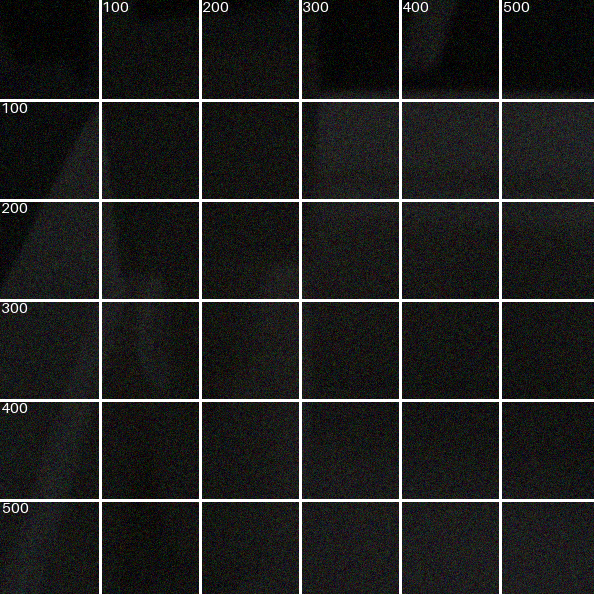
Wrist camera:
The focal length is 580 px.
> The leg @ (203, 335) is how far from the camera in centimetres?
8.5
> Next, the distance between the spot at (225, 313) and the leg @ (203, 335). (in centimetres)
0.5
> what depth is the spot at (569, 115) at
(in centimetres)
13.4
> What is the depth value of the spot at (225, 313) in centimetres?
8.2
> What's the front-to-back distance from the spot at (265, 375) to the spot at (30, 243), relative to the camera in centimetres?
2.3
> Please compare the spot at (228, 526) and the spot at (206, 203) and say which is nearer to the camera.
spot at (206, 203)
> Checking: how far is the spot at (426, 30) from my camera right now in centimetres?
8.1
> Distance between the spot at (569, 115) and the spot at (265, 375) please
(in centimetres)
7.9
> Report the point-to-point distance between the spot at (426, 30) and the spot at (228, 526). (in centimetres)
6.1
